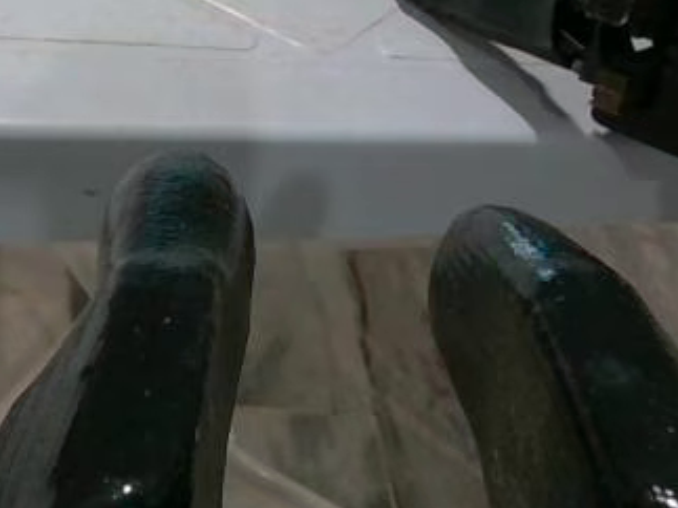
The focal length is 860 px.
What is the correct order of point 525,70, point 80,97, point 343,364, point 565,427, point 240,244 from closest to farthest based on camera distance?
point 565,427
point 240,244
point 80,97
point 525,70
point 343,364

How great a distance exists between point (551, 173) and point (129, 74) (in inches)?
4.75

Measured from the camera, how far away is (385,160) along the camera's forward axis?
226 mm

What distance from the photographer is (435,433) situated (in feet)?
3.395

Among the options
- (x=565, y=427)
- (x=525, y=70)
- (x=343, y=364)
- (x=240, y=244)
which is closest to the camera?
(x=565, y=427)

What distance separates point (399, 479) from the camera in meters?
0.992

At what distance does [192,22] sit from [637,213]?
0.147 meters

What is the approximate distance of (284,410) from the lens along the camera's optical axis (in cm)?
99.6

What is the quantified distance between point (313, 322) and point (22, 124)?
2.924ft

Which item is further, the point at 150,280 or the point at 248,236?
the point at 248,236

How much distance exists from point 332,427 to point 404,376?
119 mm

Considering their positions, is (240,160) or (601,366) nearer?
(601,366)

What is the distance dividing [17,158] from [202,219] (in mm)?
130

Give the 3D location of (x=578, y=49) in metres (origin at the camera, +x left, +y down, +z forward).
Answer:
(-0.062, -0.053, 0.220)

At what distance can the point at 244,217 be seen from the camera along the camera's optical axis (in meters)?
0.096

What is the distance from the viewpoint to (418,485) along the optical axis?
0.995 m

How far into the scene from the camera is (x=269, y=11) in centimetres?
25.1

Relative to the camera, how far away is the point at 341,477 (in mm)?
974

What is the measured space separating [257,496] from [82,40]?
0.772m

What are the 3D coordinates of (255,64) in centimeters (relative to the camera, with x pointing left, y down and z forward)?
(2.4, -5.3, 23.2)

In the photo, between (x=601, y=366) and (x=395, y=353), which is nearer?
(x=601, y=366)

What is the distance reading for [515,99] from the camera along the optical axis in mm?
252

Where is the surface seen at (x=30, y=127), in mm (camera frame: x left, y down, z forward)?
(73, -30, 195)
